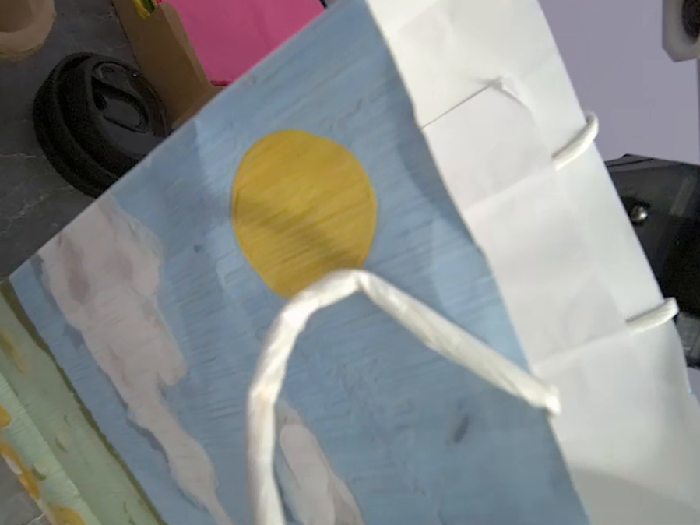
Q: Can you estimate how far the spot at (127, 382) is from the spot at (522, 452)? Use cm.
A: 11.0cm
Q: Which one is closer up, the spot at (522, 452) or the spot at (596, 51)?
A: the spot at (522, 452)
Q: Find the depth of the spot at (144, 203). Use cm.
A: 11.3cm
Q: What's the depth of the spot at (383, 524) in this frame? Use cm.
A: 11.3cm
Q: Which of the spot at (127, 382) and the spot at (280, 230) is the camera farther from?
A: the spot at (127, 382)
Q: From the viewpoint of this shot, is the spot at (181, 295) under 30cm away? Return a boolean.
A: true
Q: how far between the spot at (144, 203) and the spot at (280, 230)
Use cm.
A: 3.6cm
